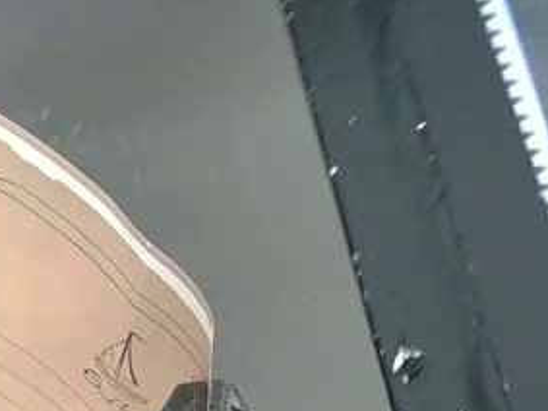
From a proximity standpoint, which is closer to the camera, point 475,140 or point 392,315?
point 392,315

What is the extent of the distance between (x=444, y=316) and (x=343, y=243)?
0.232 ft

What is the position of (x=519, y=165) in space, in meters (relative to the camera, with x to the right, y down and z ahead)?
(0.141, -0.021, 0.459)

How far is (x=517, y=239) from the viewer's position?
44.6 cm

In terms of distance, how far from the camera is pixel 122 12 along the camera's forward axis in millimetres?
487

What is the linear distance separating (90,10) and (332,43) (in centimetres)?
15.3

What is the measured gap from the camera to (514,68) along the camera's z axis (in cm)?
47.6

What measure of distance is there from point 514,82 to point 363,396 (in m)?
0.206

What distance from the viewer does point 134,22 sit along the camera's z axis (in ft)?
1.593

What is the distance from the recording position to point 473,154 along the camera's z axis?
1.509 ft

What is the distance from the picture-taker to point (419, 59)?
1.564 ft

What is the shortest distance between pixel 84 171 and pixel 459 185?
0.222m

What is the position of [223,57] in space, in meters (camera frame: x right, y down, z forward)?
(-0.032, -0.090, 0.480)

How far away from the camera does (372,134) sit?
1.521 feet

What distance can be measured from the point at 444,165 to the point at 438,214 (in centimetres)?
2.9

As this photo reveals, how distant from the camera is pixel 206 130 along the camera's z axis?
466 mm

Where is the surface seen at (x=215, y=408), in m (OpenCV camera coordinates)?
(-0.010, 0.034, 0.123)

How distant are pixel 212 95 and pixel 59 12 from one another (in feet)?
0.372

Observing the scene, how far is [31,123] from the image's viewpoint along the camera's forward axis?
46.5cm
